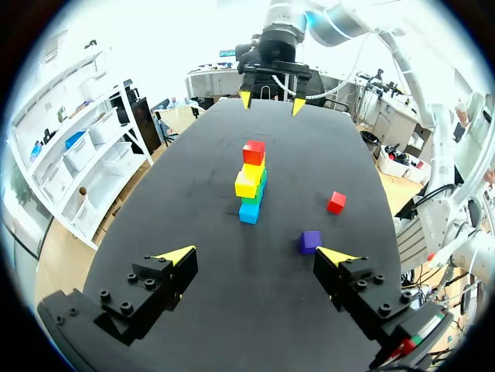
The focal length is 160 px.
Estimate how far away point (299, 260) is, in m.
0.254
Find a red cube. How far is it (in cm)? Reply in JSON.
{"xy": [336, 204], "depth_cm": 29.7}
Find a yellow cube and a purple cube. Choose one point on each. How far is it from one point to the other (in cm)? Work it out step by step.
Yellow cube: pixel (244, 185), depth ≈ 24.9 cm
Purple cube: pixel (310, 238), depth ≈ 25.0 cm
Gap across the image ≈ 13.8 cm
Depth gap = 25.0 − 24.9 = 0.1 cm
Distance = √(gap across the image² + depth gap²) = √(13.8² + 0.1²) = 13.8 cm
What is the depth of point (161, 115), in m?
1.120
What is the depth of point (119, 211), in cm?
31.4
